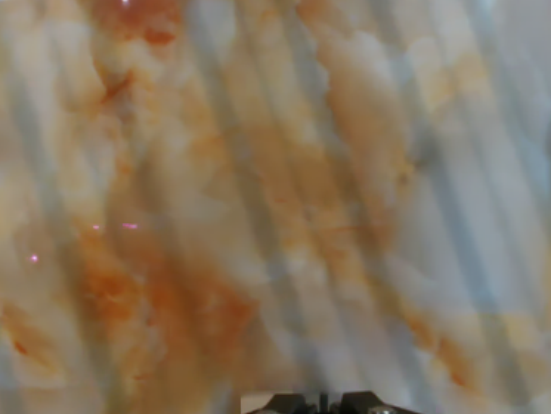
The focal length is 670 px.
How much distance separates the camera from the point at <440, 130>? Close to 28.9 cm.
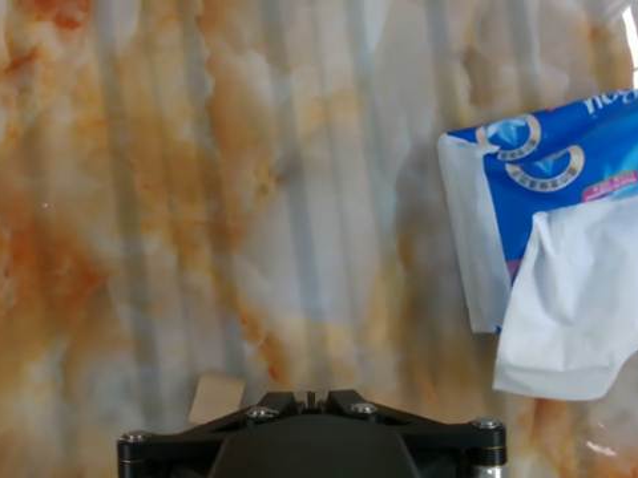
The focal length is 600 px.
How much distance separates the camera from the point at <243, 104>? Close to 29.0 cm.
